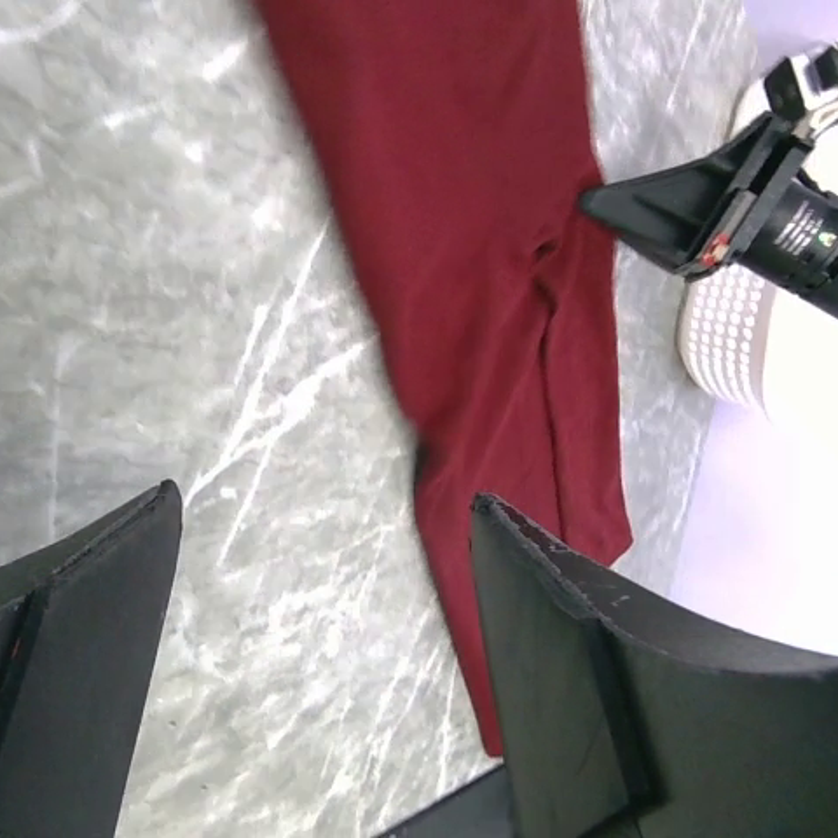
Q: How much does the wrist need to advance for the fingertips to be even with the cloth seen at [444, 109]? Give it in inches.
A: Still 9.5 in.
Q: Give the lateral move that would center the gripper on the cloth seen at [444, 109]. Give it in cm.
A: 4.8 cm to the right, approximately.
